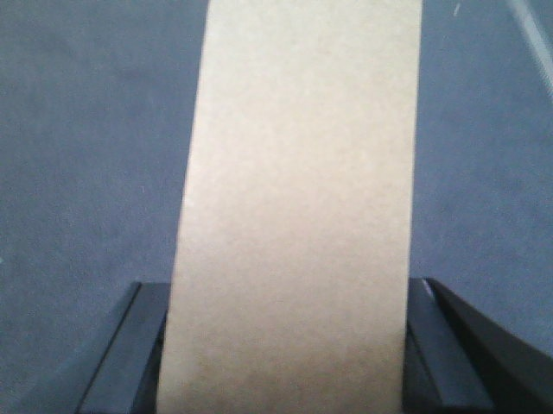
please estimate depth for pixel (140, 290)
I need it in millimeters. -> 97 mm
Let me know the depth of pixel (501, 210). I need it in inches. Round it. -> 19 in
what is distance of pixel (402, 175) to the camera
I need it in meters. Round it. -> 0.09 m
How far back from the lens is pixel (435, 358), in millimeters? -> 79 mm
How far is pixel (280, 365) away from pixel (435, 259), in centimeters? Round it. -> 38 cm
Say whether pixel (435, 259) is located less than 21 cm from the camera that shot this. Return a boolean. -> false
